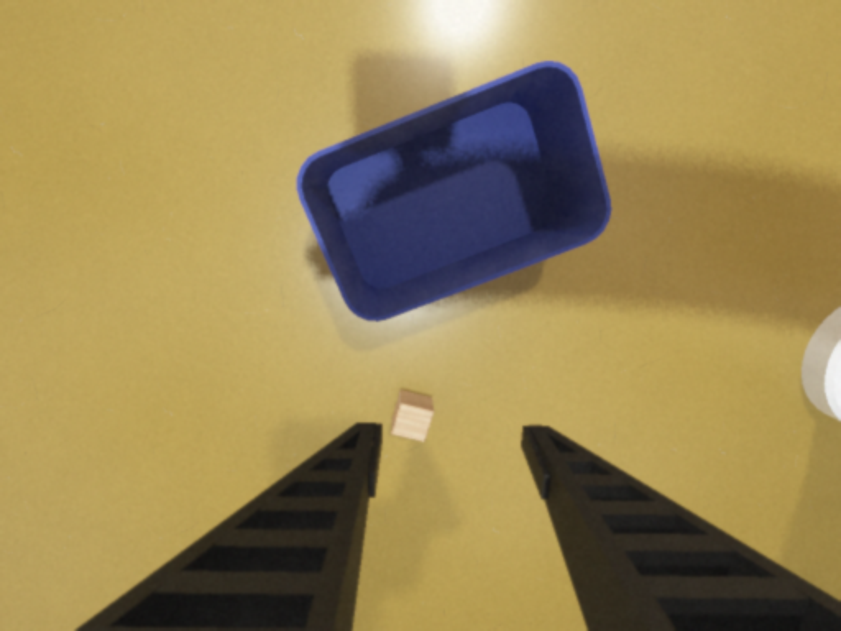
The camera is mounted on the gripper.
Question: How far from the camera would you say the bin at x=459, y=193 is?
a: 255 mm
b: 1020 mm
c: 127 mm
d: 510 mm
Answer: a

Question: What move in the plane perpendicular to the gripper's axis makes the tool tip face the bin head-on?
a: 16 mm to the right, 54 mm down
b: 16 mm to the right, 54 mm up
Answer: b

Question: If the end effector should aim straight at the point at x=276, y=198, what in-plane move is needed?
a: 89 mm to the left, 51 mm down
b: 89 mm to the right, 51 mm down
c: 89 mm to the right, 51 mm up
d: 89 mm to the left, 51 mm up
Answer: d

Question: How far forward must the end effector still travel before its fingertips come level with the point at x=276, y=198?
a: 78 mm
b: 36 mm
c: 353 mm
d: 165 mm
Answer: d

